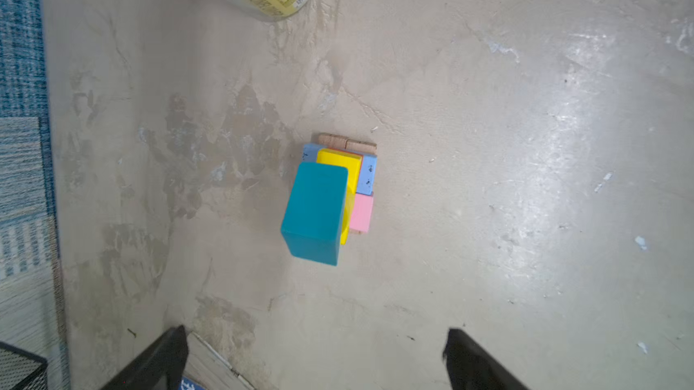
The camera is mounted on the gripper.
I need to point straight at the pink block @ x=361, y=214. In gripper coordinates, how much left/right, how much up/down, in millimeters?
You'd move 39 mm right and 46 mm down.
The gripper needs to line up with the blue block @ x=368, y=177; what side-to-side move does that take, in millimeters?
Close to 44 mm right.
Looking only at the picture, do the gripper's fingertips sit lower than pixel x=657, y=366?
Nope.
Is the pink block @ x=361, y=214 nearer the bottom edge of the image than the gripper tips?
Nope.
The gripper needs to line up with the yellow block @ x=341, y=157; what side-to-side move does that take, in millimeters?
Close to 20 mm right.
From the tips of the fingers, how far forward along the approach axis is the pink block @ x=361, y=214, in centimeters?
That'd be 11.9 cm.
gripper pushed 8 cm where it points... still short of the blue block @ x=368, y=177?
Yep
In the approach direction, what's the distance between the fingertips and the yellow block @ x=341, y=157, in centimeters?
Roughly 10.9 cm ahead of the tips.
